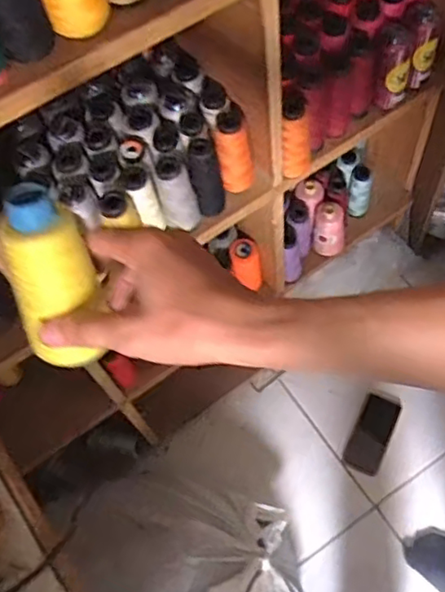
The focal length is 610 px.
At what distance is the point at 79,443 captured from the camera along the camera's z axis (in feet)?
3.95

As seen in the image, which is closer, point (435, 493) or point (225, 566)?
point (225, 566)

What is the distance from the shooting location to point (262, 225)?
102.7cm

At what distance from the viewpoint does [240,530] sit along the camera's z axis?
108.7 cm

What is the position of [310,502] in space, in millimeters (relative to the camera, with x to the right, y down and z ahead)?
(184, 434, 1249)

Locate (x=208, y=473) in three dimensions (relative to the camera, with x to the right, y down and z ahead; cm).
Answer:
(-2.9, 37.3, 126.6)

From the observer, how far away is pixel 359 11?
799 mm

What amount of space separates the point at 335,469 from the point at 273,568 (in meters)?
0.28

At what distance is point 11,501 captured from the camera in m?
0.61

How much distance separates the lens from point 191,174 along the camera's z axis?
74.2cm

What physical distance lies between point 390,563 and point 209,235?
1252 millimetres

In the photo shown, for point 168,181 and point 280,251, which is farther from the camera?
point 280,251

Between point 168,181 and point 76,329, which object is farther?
point 168,181

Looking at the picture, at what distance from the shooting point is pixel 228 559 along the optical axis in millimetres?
1029

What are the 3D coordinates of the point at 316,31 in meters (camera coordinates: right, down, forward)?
(0.122, -0.339, 0.784)

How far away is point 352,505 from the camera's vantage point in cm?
124.6

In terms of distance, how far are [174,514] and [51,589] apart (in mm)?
525

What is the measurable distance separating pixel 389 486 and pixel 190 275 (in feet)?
3.52

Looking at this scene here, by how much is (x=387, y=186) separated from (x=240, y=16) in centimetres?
62.6

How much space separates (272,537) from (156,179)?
717mm

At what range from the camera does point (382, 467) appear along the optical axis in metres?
1.26

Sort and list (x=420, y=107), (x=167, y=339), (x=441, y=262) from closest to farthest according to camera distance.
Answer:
1. (x=167, y=339)
2. (x=420, y=107)
3. (x=441, y=262)

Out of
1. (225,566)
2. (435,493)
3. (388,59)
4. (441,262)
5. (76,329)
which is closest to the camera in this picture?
(76,329)
